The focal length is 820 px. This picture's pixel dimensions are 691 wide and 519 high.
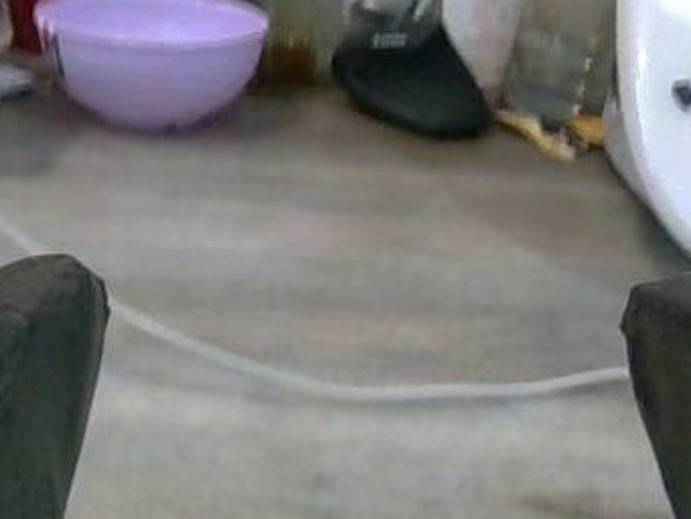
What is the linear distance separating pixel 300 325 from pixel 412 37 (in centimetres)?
26.5

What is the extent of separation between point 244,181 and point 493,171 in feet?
0.499

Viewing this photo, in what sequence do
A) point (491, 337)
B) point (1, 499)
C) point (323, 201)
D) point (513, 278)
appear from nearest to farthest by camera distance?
point (1, 499)
point (491, 337)
point (513, 278)
point (323, 201)

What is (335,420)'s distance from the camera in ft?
0.899

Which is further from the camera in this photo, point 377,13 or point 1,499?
point 377,13

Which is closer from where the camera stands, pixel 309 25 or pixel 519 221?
pixel 519 221

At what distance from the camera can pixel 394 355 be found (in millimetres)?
313

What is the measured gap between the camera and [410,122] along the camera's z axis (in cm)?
53.2

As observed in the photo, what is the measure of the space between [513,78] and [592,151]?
8.4 cm

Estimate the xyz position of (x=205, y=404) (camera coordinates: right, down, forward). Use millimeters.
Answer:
(-47, 48, 273)

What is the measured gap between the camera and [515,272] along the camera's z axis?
384 mm

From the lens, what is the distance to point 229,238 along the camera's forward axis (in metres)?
0.384

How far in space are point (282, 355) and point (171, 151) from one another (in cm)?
20.9

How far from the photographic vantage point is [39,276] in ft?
0.281

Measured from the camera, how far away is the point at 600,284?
38.3 cm

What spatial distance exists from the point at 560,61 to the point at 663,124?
22.9cm

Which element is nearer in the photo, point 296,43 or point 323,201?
point 323,201

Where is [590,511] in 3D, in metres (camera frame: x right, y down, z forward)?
(0.073, 0.075, 0.249)

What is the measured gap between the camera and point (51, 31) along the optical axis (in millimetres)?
447

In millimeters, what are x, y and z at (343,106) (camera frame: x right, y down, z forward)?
(-2, -106, 574)

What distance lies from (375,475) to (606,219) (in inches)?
9.85

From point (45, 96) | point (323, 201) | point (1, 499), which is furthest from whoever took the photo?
point (45, 96)

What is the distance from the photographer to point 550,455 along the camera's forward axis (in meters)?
0.271
